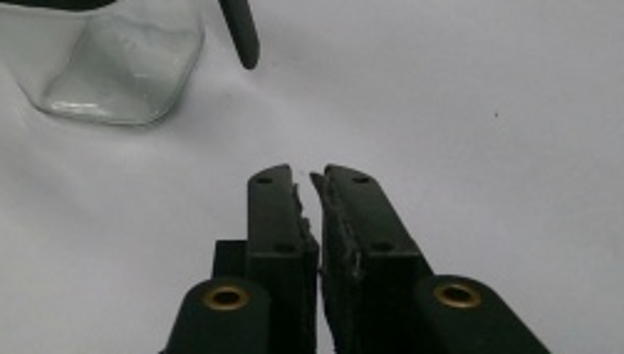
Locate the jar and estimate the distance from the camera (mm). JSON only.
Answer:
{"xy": [97, 50], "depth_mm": 244}

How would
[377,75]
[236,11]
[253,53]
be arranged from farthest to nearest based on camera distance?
1. [377,75]
2. [253,53]
3. [236,11]

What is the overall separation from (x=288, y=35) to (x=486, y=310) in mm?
212

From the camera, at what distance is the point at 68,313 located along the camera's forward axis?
183mm

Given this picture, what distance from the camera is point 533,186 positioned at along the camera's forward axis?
0.699 feet

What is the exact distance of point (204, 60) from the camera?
0.252m

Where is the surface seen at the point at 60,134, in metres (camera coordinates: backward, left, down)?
(-0.228, 0.111, -0.019)

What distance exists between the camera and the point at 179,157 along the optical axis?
221mm

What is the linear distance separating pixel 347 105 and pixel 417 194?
0.169 ft

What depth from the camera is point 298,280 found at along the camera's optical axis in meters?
0.078

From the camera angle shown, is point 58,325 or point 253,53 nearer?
point 58,325

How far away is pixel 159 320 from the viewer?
0.182 m

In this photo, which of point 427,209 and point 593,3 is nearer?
point 427,209

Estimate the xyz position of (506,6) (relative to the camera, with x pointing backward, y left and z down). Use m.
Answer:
(-0.270, -0.094, -0.083)

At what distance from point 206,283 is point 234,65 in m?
0.190

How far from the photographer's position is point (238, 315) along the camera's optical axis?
66 millimetres

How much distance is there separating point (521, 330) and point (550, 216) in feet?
0.505

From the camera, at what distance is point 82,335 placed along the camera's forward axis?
7.05 inches
